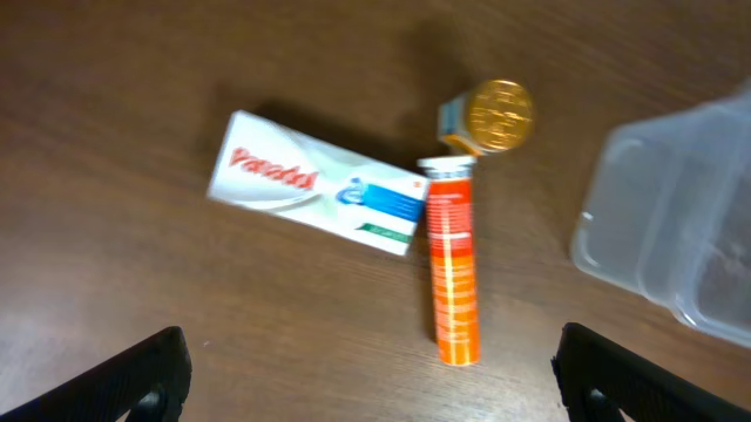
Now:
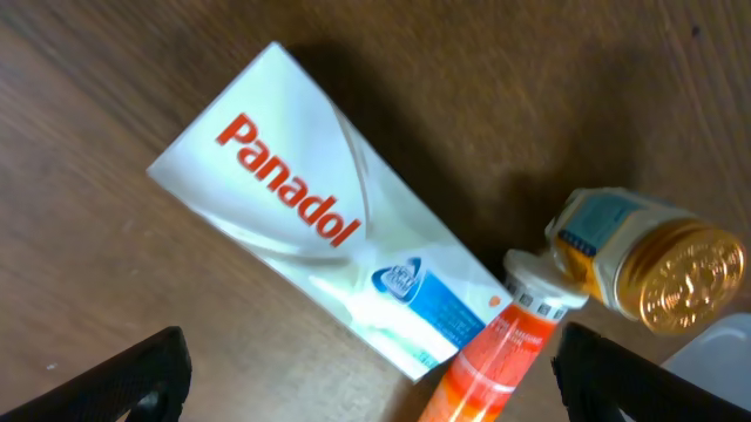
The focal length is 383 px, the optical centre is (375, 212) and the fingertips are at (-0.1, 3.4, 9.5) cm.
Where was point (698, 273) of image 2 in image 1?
[498, 106]
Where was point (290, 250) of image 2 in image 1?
[287, 202]
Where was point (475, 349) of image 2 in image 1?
[430, 221]
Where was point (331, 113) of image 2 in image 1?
[277, 128]
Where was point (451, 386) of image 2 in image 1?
[432, 253]
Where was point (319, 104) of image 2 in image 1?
[269, 126]
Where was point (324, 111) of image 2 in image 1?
[274, 128]
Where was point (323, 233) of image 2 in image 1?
[300, 186]
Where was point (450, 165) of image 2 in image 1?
[360, 130]
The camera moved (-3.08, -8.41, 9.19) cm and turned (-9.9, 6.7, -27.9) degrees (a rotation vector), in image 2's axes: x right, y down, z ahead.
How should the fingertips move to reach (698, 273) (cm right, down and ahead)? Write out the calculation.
In image 1: (498, 106)
Lens distortion: small
Without the rotation = (498, 106) rotated by (9.9, -6.7, 27.9) degrees = (508, 101)
Shift in x = 508 - 698 = -190 px
Pixels from centre = 508 - 375 = 133 px
Depth = (focal length * move right - pixels from centre * move ahead) / shift = (383 * (-3.08) - 133 * 9.19) / (-190) = (-1179.64 - 1222.27) / (-190) = -2401.91 / (-190) = 12.6 cm
Right of the camera ≈ 10.8 cm
Down from the camera ≈ 2.0 cm
From the fingertips = (right, down, depth) - fingertips = (10.8, 2.0, 12.6) - (-0.1, 3.4, 9.5) = (10.9, -1.4, 3.1) cm
Would closing now pinch that exact spot? no
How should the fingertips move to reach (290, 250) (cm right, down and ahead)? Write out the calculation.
In image 1: (287, 202)
Lens distortion: small
Without the rotation = (287, 202) rotated by (9.9, -6.7, 27.9) degrees = (269, 82)
Shift in y = 82 - 250 = -168 px
Pixels from centre = 82 - 212 = -130 px
Depth = (focal length * move down - pixels from centre * move ahead) / shift = (383 * (-8.41) - (-130) * 9.19) / (-168) = (-3221.03 - (-1194.7)) / (-168) = -2026.33 / (-168) = 12.1 cm
Right of the camera = (x - centre x) * depth / focal length = (290 - 375) * 12.1 / 383 = -2.7 cm
Down from the camera = (y - centre y) * depth / focal length = (250 - 212) * 12.1 / 383 = 1.2 cm
From the fingertips = (right, down, depth) - fingertips = (-2.7, 1.2, 12.1) - (-0.1, 3.4, 9.5) = (-2.6, -2.2, 2.6) cm
Would closing now pinch that exact spot? no
